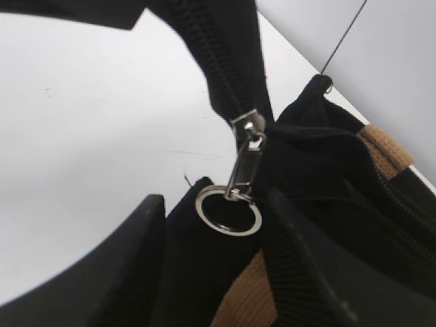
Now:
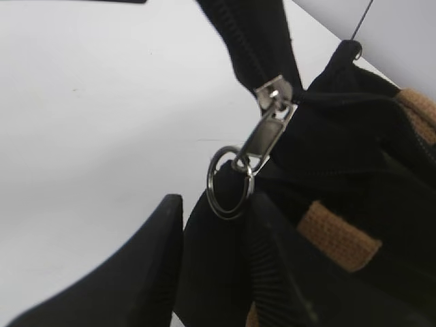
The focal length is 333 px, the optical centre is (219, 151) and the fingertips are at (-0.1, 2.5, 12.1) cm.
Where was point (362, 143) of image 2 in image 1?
[329, 172]
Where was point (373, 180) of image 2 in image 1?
[336, 207]
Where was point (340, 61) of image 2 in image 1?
[311, 94]
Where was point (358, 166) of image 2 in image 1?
[324, 193]
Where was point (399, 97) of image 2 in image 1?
[363, 132]
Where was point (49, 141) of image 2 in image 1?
[13, 140]
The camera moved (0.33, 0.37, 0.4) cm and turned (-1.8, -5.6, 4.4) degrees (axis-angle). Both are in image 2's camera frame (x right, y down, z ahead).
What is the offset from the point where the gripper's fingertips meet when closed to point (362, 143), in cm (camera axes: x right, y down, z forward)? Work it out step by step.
In image 1: (329, 172)
Lens distortion: small
Corrected for the turn = (329, 172) rotated by (1.8, 5.6, -4.4) degrees = (367, 152)
Shift in y = 152 - 143 = 9 px, too small to triangulate
Estimated depth ≈ 12.2 cm
Right of the camera = (x - centre x) × depth / focal length = (362 - 219) × 12.2 / 333 = 5.2 cm
Down from the camera = (y - centre y) × depth / focal length = (143 - 151) × 12.2 / 333 = -0.3 cm
Offset = (right, down, depth) - fingertips = (5.2, -0.3, 12.2) - (-0.1, 2.5, 12.1) = (5.3, -2.8, 0.1) cm
Between the fingers? no
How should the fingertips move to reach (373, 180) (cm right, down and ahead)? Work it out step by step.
In image 1: (336, 207)
Lens distortion: small
Corrected for the turn = (336, 207) rotated by (1.8, 5.6, -4.4) degrees = (377, 188)
Shift in y = 188 - 180 = 8 px, too small to triangulate
Estimated depth ≈ 11.7 cm
Right of the camera = (x - centre x) × depth / focal length = (373 - 219) × 11.7 / 333 = 5.4 cm
Down from the camera = (y - centre y) × depth / focal length = (180 - 151) × 11.7 / 333 = 1.0 cm
Offset = (right, down, depth) - fingertips = (5.4, 1.0, 11.7) - (-0.1, 2.5, 12.1) = (5.5, -1.5, -0.4) cm
Between the fingers? no
